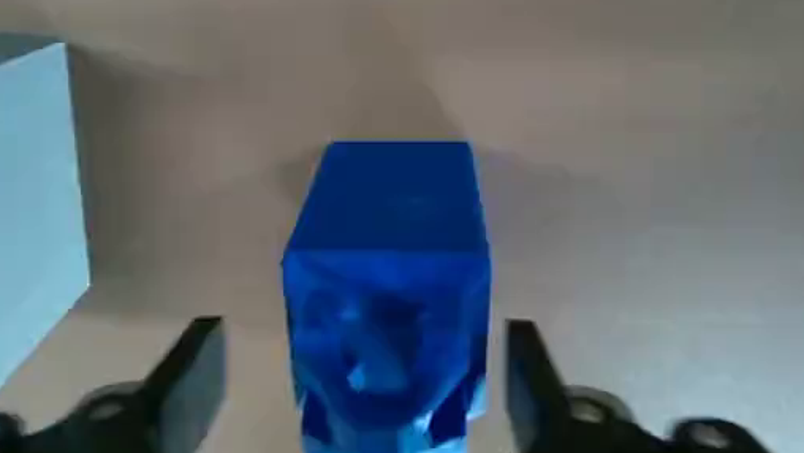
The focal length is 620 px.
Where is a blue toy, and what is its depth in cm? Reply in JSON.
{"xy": [383, 306], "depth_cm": 12.3}
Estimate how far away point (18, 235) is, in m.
0.175
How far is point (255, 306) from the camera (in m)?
0.216
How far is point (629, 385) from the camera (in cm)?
22.1
